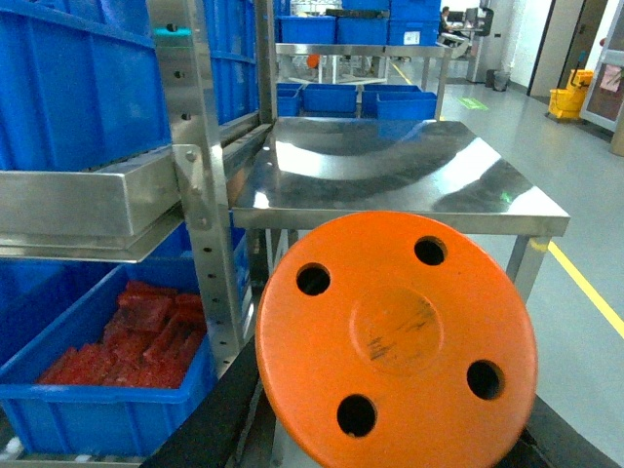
**Question:** is the camera less than 44 mm away from the orange cap near 394,336
**Answer:** No.

**Question:** How far is the spot at 143,182 from where the picture was taken?
**Answer:** 443 mm.

**Question:** How far is the spot at 143,182 away from the orange cap near 394,336?
**Answer:** 440 mm.

**Question:** Which is closest to the camera between the spot at 428,353 and the spot at 70,139?
**Answer:** The spot at 428,353.

**Question:** For this image, determine the depth of the spot at 134,310.
**Answer:** 1008 mm.

**Question:** Quick one: depth of the spot at 256,147?
**Answer:** 941 mm.

**Question:** How far is the spot at 370,257 from me, looking through this camera?
**Answer:** 68 mm.

